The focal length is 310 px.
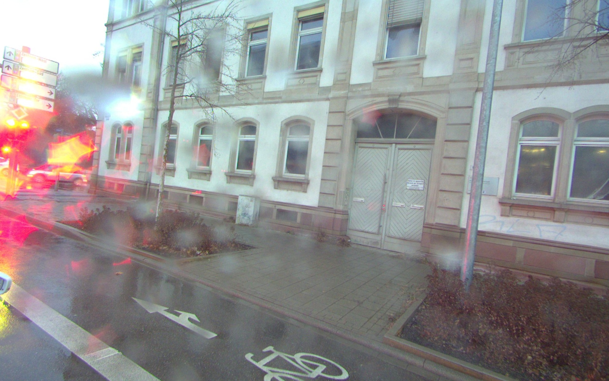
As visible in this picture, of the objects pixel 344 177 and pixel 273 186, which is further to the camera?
pixel 273 186

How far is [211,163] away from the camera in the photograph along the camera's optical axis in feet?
43.0

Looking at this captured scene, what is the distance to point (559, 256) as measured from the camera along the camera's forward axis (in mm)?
6974

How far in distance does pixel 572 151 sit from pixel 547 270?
102 inches

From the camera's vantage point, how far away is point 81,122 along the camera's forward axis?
14725 millimetres

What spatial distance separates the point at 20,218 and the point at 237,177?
6473mm

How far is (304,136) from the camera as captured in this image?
35.9 feet

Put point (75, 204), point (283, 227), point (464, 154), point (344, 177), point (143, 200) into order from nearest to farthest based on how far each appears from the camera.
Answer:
point (464, 154), point (344, 177), point (283, 227), point (75, 204), point (143, 200)

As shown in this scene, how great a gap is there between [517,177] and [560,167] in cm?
84

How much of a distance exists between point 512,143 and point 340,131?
182 inches

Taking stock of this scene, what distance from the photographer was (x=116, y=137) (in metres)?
17.2

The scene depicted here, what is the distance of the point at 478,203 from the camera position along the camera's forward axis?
791 centimetres

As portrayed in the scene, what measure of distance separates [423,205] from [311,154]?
12.8ft

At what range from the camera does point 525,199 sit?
7.56 meters

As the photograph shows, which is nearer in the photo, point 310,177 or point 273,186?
point 310,177

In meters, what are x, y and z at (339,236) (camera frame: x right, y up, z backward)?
(1.04, -1.13, -9.83)

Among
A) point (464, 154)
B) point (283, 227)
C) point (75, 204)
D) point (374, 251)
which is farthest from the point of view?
point (75, 204)

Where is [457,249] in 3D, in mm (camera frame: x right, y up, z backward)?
(3875, -1231, -8003)

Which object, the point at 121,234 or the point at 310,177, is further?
the point at 310,177

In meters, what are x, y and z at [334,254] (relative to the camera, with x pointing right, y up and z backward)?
(0.71, -1.35, -7.88)

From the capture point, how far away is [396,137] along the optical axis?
31.5 feet

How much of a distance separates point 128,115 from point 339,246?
44.6 feet

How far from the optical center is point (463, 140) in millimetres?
8062
